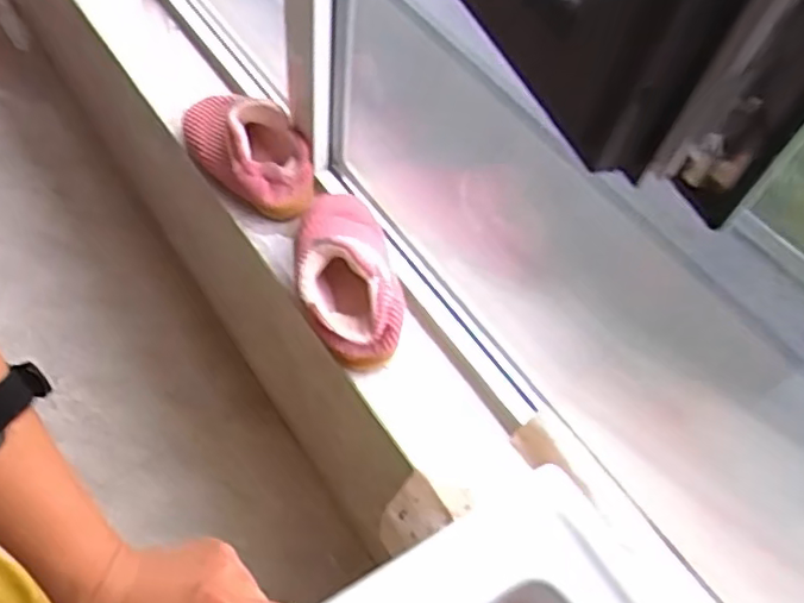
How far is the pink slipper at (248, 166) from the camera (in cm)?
96.7
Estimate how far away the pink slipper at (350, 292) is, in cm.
85.2
